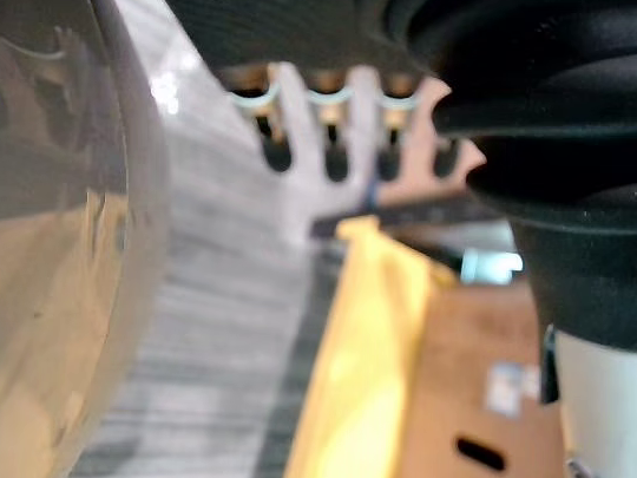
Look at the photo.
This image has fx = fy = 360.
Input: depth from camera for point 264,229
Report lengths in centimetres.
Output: Around 68.3 centimeters.
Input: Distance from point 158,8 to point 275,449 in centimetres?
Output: Around 78.6 centimeters, point to point.
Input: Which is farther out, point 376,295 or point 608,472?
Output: That would be point 376,295.
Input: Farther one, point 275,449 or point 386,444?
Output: Point 275,449 is the farther one.
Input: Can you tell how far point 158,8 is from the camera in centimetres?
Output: The camera is 61.2 centimeters from point 158,8.
